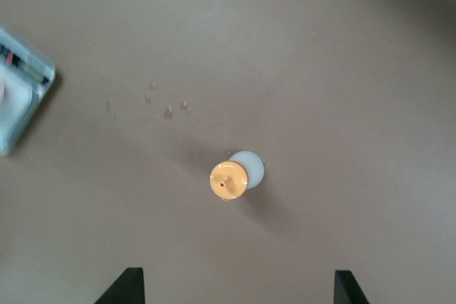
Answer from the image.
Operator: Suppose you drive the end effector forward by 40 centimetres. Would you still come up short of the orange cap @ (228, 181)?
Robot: no
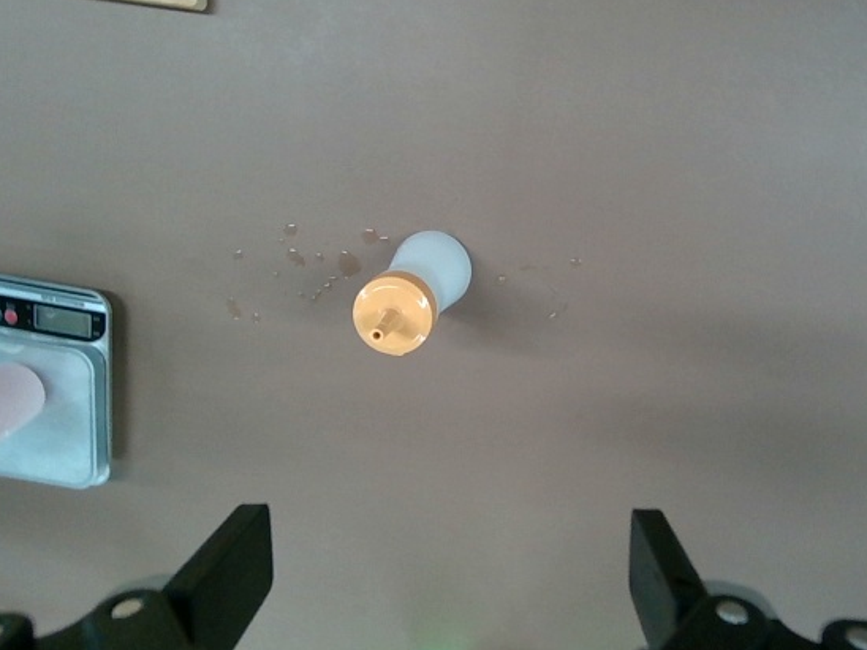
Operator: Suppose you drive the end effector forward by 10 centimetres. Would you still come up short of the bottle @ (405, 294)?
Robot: yes
